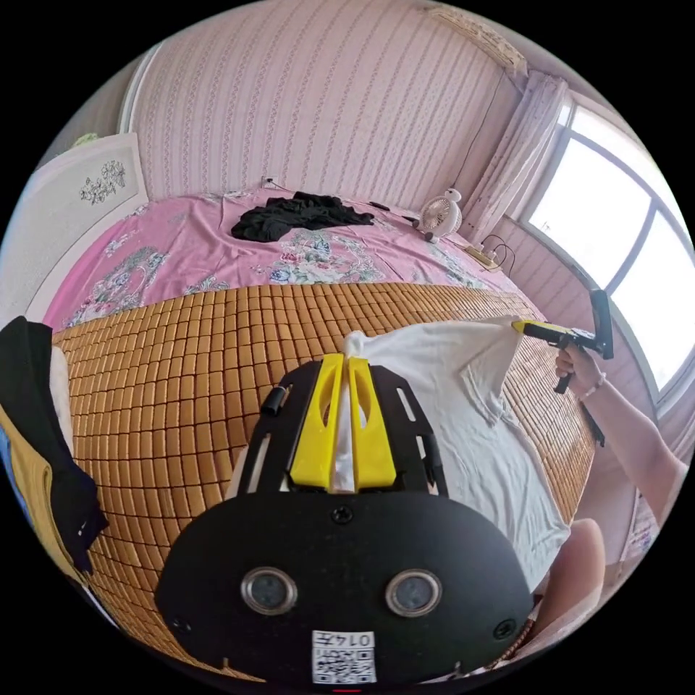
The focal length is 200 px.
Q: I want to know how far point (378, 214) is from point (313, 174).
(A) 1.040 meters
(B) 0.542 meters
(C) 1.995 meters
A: B
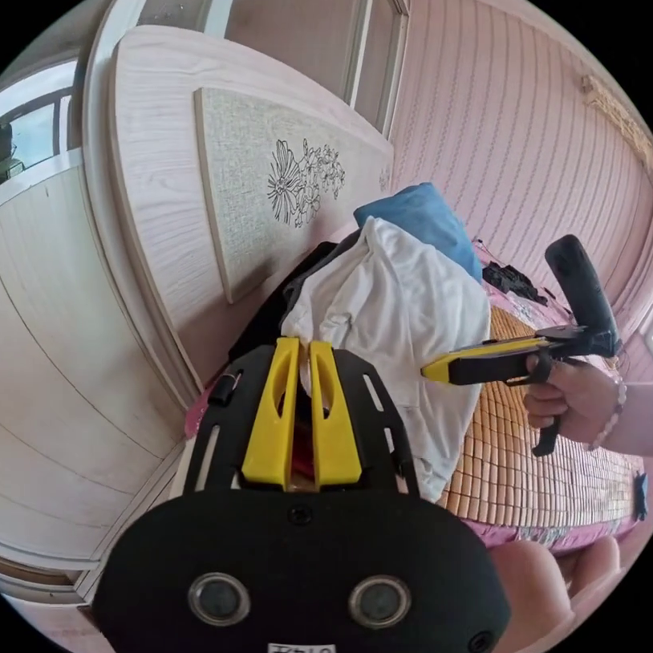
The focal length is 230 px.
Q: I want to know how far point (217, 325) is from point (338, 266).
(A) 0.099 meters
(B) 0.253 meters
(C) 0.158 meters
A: B
